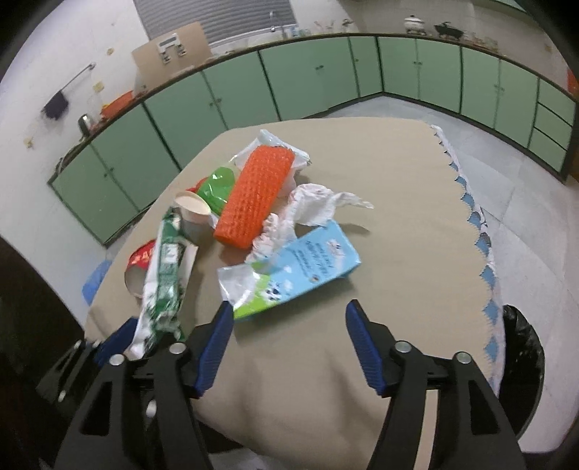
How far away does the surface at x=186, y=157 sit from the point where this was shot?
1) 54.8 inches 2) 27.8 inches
1)

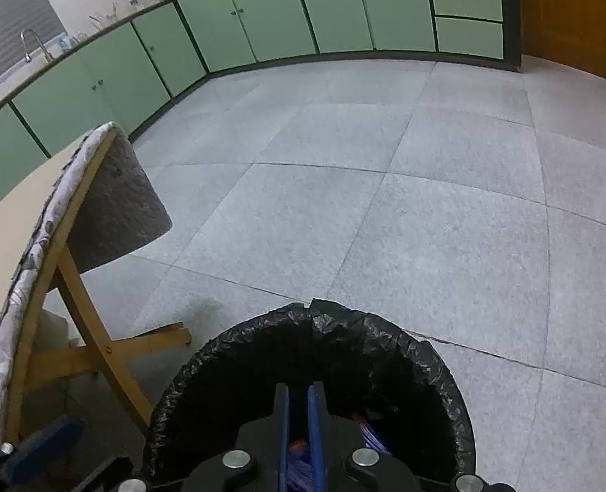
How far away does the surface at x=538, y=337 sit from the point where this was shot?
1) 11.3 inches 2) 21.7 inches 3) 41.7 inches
2)

